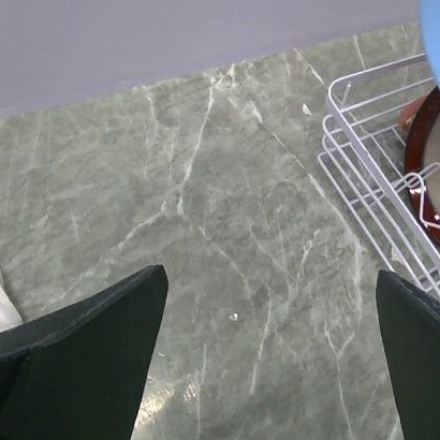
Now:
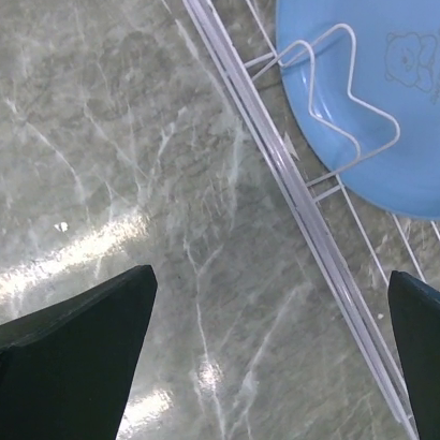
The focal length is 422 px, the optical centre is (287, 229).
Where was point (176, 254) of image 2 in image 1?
[319, 340]
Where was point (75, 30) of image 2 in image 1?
[244, 182]
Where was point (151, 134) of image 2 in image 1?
[296, 248]
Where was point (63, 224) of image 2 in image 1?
[235, 315]
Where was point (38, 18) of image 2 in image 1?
[220, 176]
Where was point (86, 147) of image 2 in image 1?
[251, 258]
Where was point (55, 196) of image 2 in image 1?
[229, 294]
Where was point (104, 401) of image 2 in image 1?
on the gripper
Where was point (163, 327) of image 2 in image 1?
[313, 403]
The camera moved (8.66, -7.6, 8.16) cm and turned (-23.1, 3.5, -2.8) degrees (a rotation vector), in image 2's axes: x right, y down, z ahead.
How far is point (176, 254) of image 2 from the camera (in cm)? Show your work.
Match in image 1: (319, 340)
Lens distortion: small
Without the rotation = (319, 340) rotated by (23.1, -3.5, 2.8) degrees = (291, 168)
Parallax in x = 291 − 176 = 115 px
Pixels from centre = 291 − 287 = 4 px
Depth = (focal length × move right − pixels from centre × move ahead) / parallax = (422 × 8.66 − 4 × 8.16) / 115 = (3654.52 − 32.64) / 115 = 3621.88 / 115 = 31.5 cm
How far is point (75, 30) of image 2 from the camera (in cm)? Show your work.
Match in image 1: (244, 182)
Lens distortion: small
Without the rotation = (244, 182) rotated by (23.1, -3.5, 2.8) degrees = (217, -14)
Parallax in x = 217 − 75 = 142 px
Pixels from centre = 217 − 287 = -70 px
Depth = (focal length × move right − pixels from centre × move ahead) / parallax = (422 × 8.66 − (-70) × 8.16) / 142 = (3654.52 − (-571.2)) / 142 = 4225.72 / 142 = 29.8 cm
